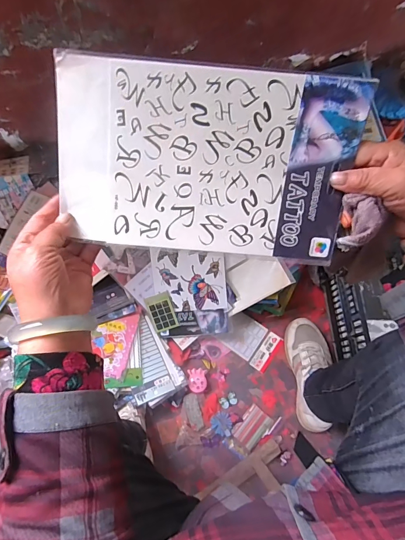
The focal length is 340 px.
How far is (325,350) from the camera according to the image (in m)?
0.776

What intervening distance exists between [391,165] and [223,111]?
15.6 cm

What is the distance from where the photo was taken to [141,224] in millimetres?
336

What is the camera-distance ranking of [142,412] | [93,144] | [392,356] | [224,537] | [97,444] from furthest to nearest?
[142,412] → [392,356] → [93,144] → [97,444] → [224,537]

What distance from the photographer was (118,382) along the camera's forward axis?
0.693 metres

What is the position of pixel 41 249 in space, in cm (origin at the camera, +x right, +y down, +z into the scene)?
(-13.8, -1.7, 28.4)

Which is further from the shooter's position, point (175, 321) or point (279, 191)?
point (175, 321)

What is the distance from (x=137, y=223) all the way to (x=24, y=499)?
251 millimetres

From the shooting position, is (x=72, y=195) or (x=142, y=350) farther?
(x=142, y=350)

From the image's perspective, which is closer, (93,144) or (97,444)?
(97,444)

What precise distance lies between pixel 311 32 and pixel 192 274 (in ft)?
2.083

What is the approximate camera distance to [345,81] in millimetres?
301

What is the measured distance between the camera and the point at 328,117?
313 mm

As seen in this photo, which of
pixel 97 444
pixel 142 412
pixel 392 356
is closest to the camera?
pixel 97 444

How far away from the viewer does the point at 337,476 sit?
1.281 feet

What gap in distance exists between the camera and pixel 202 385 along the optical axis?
755 millimetres

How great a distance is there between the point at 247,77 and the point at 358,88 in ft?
0.307

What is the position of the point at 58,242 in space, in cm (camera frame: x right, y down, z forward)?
(-13.0, -2.4, 30.1)

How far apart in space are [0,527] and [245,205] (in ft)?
1.116

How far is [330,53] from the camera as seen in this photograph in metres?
0.925

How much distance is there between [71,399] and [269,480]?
1.851ft

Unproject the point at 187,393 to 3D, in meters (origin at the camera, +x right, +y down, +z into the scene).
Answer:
(-0.035, 0.278, 0.751)

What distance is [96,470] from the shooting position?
269 mm
